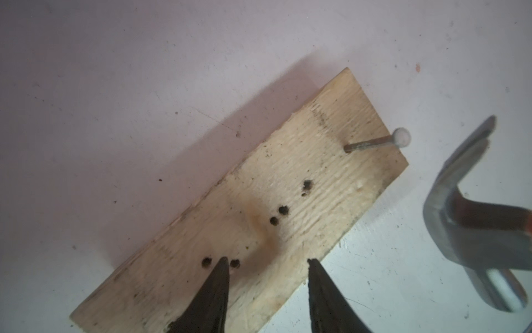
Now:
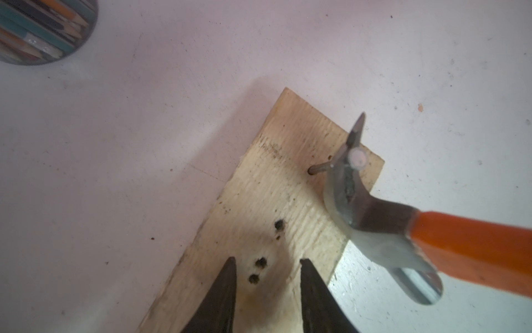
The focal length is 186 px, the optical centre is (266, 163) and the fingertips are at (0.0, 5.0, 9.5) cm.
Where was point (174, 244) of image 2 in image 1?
[182, 186]
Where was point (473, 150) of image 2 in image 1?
[459, 112]
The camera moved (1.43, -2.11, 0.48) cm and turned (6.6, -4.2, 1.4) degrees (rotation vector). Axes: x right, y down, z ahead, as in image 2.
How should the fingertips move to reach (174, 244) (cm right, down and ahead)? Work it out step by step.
In image 1: (182, 186)
Lens distortion: small, but non-square pixels can throw off triangulation
Depth ≈ 13.2 cm
Right of the camera ≈ -6.6 cm
Down from the camera ≈ 5.4 cm
From the fingertips = (right, down, depth) - fingertips = (-6.6, 5.4, 13.2) - (0.0, 5.0, 9.5) = (-6.6, 0.4, 3.7) cm
Would the fingertips close on that exact spot? no
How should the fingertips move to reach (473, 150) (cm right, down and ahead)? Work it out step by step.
In image 1: (459, 112)
Lens distortion: small, but non-square pixels can throw off triangulation
Depth ≈ 17.6 cm
Right of the camera = (x - centre x) × depth / focal length = (473 - 266) × 17.6 / 186 = 19.6 cm
Down from the camera = (y - centre y) × depth / focal length = (150 - 163) × 17.6 / 186 = -1.2 cm
From the fingertips = (right, down, depth) - fingertips = (19.6, -1.2, 17.6) - (0.0, 5.0, 9.5) = (19.6, -6.2, 8.1) cm
Would the fingertips close on that exact spot? no
